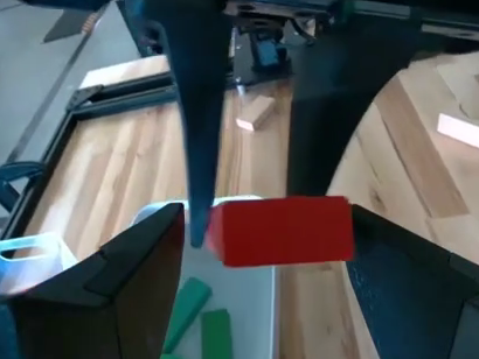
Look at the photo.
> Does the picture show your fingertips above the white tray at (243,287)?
Yes.
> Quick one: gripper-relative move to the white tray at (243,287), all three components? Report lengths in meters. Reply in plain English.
0.001 meters to the left, 0.195 meters down and 0.213 meters forward from the fingertips.
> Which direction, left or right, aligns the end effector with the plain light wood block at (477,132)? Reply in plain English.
It's right for the plain light wood block at (477,132).
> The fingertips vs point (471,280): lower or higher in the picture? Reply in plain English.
In the picture, the fingertips appear higher than point (471,280).
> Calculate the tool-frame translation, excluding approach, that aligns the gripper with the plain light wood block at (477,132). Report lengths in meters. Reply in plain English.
The sideways and vertical offset from the gripper's axis to the plain light wood block at (477,132) is 0.257 meters to the right and 0.060 meters down.
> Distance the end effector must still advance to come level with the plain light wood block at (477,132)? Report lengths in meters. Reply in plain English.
Roughly 0.303 meters.
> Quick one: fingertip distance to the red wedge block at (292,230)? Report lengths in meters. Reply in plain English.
The red wedge block at (292,230) is 0.023 meters away.
